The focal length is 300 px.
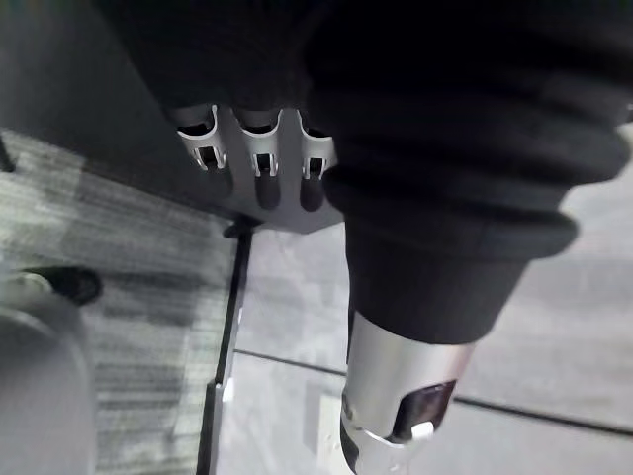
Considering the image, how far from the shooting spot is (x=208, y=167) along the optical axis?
0.540ft

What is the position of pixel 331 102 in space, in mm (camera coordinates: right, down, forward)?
(2, -29, 60)

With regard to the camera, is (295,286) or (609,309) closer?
(609,309)

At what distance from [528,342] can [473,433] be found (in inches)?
3.86

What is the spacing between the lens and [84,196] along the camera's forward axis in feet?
1.717

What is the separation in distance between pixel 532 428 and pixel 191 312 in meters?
0.580

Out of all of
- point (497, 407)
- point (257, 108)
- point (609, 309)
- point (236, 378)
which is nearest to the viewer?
point (257, 108)

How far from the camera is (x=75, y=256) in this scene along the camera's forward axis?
0.504 m

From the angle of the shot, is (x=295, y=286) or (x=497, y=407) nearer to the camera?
(x=497, y=407)

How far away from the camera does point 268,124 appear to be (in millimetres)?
132

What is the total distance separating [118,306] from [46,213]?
0.189 meters

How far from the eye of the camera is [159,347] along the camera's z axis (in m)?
0.569

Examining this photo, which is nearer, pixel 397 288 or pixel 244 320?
pixel 397 288

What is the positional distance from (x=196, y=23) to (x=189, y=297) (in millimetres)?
628

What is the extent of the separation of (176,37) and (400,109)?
5.1 cm

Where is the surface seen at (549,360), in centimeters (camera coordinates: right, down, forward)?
(17.8, 9.2, 23.5)

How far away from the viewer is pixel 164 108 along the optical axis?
0.097 meters

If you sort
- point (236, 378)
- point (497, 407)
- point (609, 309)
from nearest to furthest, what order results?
1. point (609, 309)
2. point (497, 407)
3. point (236, 378)

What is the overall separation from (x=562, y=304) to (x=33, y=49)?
0.450m

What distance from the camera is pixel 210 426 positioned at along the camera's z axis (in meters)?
0.605

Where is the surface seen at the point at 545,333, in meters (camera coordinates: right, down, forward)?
(0.179, 0.072, 0.241)

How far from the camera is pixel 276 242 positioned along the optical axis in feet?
2.132

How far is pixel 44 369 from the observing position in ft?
0.526
